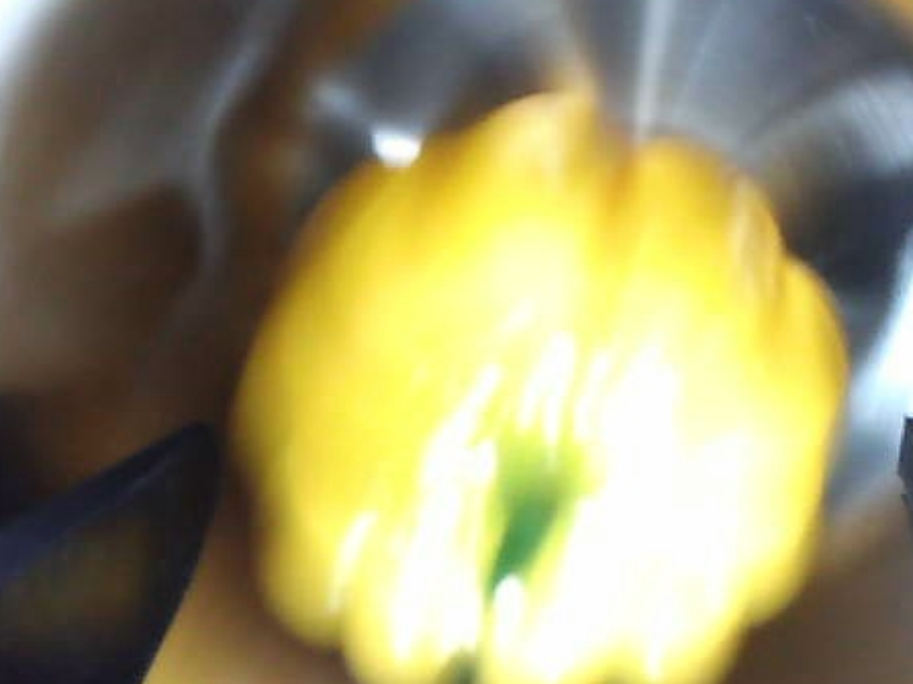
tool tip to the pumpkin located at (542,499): 18 mm.
